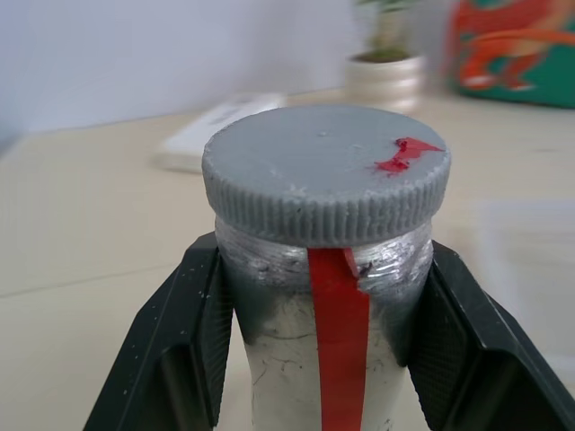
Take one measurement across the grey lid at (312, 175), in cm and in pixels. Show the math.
Actual span: about 4.2 cm
Endpoints: (204, 175), (447, 175)
Apparent span = 447 - 204 = 243 px
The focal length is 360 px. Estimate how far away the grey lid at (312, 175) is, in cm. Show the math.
Distance = focal length * actual span / apparent span = 360 * 4.2 / 243 = 6.2 cm
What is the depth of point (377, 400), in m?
0.076
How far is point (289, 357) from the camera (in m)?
0.071
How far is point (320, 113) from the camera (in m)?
0.084
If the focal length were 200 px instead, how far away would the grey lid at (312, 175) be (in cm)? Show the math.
Distance = focal length * actual span / apparent span = 200 * 4.2 / 243 = 3.5 cm
